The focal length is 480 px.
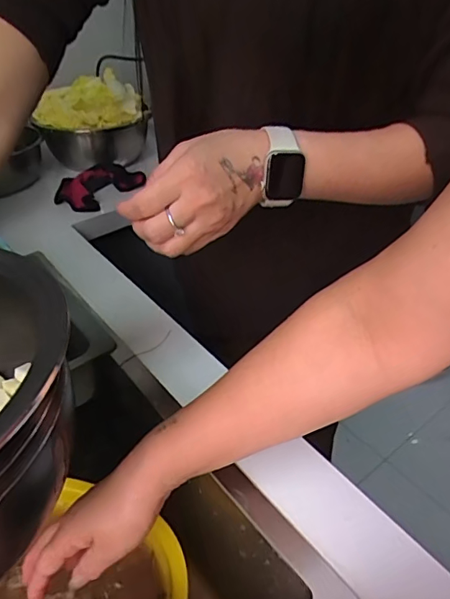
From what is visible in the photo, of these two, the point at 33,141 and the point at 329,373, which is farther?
the point at 33,141

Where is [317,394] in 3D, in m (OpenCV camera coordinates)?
(0.066, 0.067, 0.343)

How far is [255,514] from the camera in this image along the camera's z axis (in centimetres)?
40.1

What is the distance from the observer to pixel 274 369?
350mm

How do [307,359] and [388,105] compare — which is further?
[388,105]

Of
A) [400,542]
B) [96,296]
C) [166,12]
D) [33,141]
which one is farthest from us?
[33,141]

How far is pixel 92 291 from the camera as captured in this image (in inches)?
27.88

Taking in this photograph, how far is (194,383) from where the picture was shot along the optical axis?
527 millimetres

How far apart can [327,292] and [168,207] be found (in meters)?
0.134

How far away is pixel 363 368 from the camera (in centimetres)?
33.6

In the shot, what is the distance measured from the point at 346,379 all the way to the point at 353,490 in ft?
0.441

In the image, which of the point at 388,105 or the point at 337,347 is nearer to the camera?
the point at 337,347

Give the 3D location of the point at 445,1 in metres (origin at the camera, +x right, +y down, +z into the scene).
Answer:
(0.160, -0.216, 0.345)

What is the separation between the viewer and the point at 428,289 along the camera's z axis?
289 mm

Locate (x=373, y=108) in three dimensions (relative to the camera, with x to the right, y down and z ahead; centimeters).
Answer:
(13.1, -16.8, 42.0)

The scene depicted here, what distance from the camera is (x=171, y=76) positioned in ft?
1.830

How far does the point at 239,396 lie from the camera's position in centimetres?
35.7

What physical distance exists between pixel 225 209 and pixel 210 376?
225 mm

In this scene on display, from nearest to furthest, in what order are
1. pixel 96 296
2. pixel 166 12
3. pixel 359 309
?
pixel 359 309, pixel 166 12, pixel 96 296

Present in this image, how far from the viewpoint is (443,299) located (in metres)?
0.284

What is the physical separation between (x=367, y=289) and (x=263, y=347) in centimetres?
8.9

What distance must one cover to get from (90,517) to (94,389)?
236 millimetres

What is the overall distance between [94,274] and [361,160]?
1.496 ft
